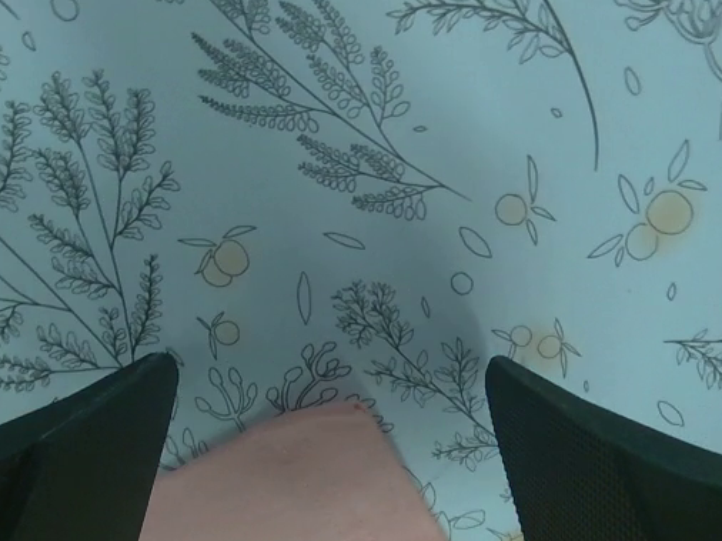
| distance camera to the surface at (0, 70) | 5.0 in |
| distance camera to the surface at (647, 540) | 2.9 in |
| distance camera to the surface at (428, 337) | 6.0 in |
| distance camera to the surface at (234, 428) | 6.0 in |
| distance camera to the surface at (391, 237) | 5.7 in |
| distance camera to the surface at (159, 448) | 5.2 in |
